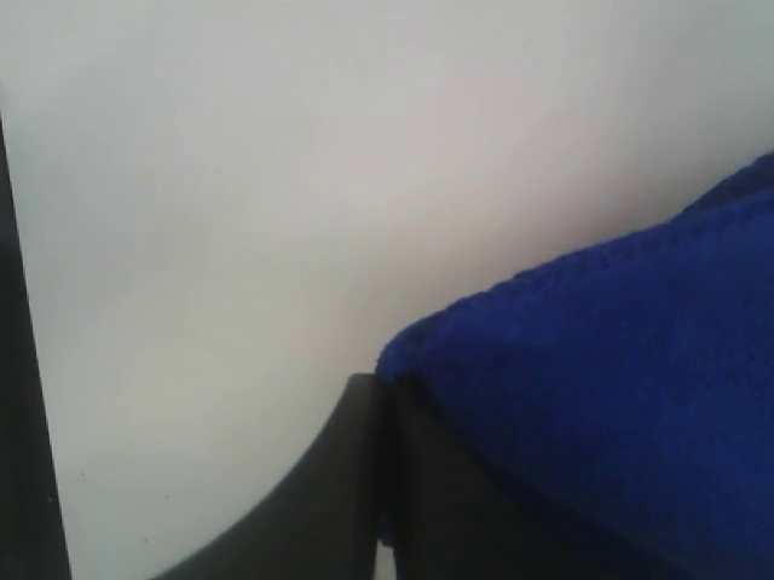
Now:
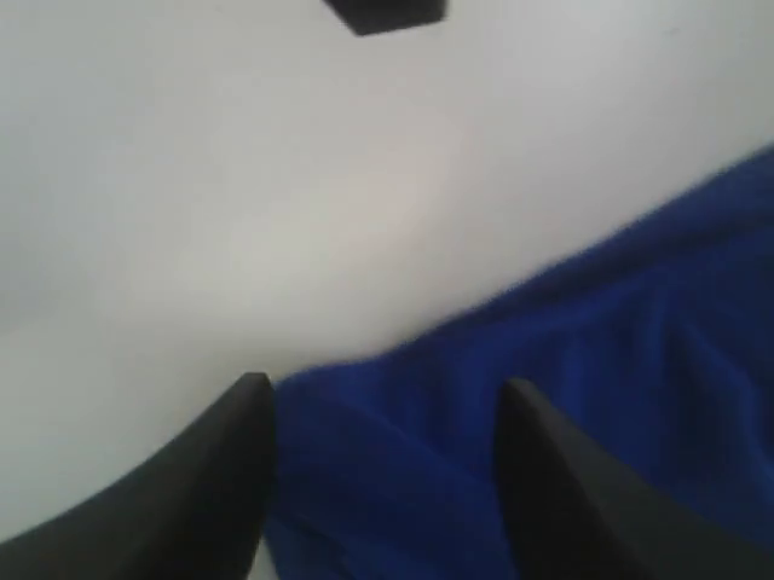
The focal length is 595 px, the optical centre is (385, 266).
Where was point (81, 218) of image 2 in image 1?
[224, 134]
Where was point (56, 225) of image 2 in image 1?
[201, 148]
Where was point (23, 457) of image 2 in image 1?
[195, 414]
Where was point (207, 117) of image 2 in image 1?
out of view
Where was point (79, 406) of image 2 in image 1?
[243, 353]
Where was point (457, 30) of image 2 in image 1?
out of view
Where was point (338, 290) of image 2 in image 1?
[543, 164]
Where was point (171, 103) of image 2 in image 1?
out of view
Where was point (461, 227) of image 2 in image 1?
[750, 21]
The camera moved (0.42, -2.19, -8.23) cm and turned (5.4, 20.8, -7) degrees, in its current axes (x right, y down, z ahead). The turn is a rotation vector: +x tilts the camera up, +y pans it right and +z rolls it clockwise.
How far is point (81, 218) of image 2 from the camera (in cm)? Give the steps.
Same point in image 1: (224, 134)
Lens distortion: small
With the camera's turn undone = (224, 134) rotated by (-5.4, -20.8, 7) degrees = (-21, 137)
Disparity in x = -21 − 81 = -102 px
Pixels from centre = -21 − 385 = -406 px
Depth = (focal length × move right − pixels from centre × move ahead) ÷ disparity = (595 × 0.42 − (-406) × (-8.23)) ÷ (-102) = (249.9 − 3341.38) ÷ (-102) = -3091.48 ÷ (-102) = 30.3 cm
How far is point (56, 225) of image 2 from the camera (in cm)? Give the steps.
Same point in image 1: (201, 148)
Lens distortion: small
With the camera's turn undone = (201, 148) rotated by (-5.4, -20.8, 7) degrees = (-56, 148)
Disparity in x = -56 − 56 = -112 px
Pixels from centre = -56 − 385 = -441 px
Depth = (focal length × move right − pixels from centre × move ahead) ÷ disparity = (595 × 0.42 − (-441) × (-8.23)) ÷ (-112) = (249.9 − 3629.43) ÷ (-112) = -3379.53 ÷ (-112) = 30.2 cm
